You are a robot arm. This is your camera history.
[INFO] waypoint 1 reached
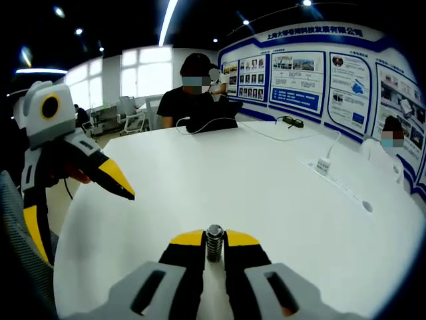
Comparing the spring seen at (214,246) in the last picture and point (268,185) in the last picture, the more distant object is point (268,185) in the last picture.
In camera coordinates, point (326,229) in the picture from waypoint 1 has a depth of 14.8 cm.
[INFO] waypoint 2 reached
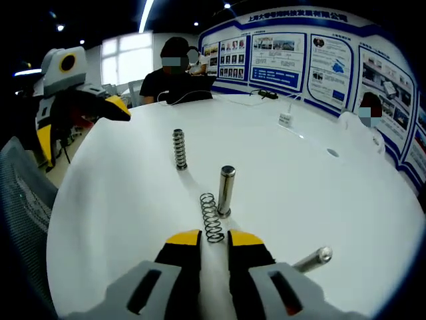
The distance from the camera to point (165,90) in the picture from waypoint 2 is 84.2 cm.
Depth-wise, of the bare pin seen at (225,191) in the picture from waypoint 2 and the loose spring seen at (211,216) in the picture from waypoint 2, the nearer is the bare pin.
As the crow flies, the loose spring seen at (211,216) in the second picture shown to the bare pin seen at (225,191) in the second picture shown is 4.0 cm.
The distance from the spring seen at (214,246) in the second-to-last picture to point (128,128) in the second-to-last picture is 222.1 cm.
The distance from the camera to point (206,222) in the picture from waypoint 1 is 17.8 cm.
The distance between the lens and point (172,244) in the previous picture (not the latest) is 7.6 cm.
